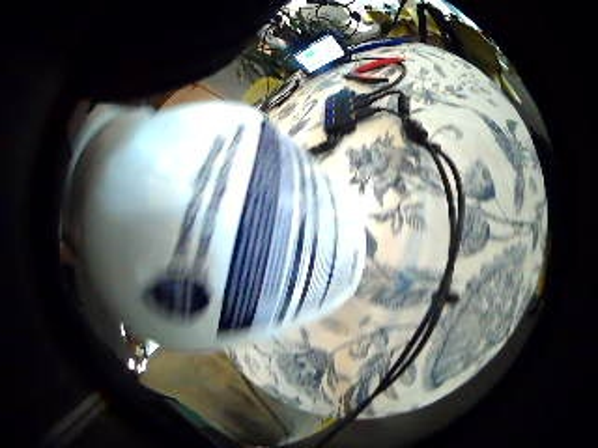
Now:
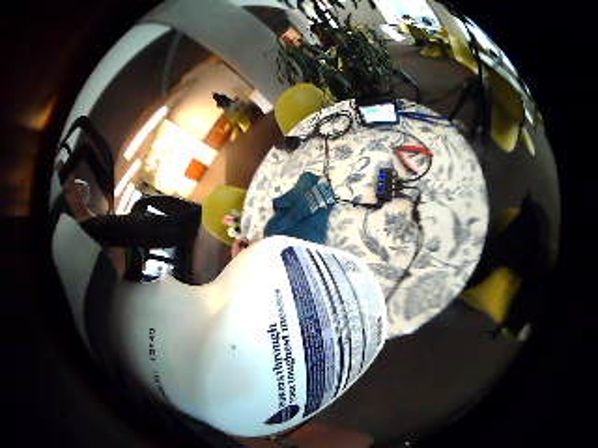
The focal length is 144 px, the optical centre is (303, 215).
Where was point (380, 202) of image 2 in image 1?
[332, 136]
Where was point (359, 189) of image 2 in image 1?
[303, 137]
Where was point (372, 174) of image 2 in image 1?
[320, 112]
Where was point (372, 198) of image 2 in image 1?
[321, 138]
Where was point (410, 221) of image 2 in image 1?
[404, 146]
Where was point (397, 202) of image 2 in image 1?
[366, 126]
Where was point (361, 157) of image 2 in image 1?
[306, 104]
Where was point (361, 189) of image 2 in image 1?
[305, 136]
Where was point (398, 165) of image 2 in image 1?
[358, 86]
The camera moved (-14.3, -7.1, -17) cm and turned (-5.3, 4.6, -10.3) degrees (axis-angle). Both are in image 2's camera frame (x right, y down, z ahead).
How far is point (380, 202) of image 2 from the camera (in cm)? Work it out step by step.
Same point in image 1: (332, 136)
Lens distortion: too large to triangulate
Depth by eye ≈ 32.0 cm
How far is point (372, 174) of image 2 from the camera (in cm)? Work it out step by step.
Same point in image 1: (320, 112)
Lens distortion: too large to triangulate
Depth by eye ≈ 36.1 cm
